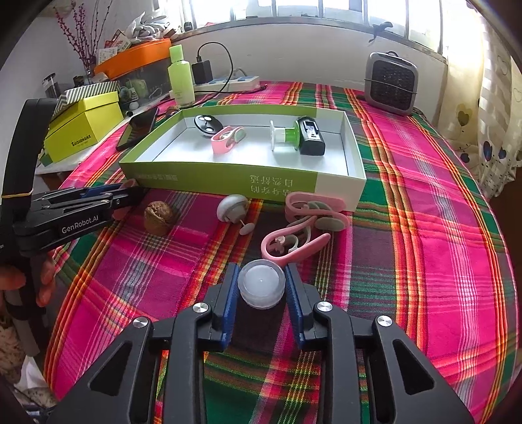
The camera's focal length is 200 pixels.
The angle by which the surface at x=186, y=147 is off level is 1 degree.
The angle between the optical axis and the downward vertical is 41 degrees.
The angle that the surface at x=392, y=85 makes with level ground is 83 degrees.
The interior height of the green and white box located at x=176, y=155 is 3.5 centimeters.
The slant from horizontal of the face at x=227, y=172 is 89 degrees.
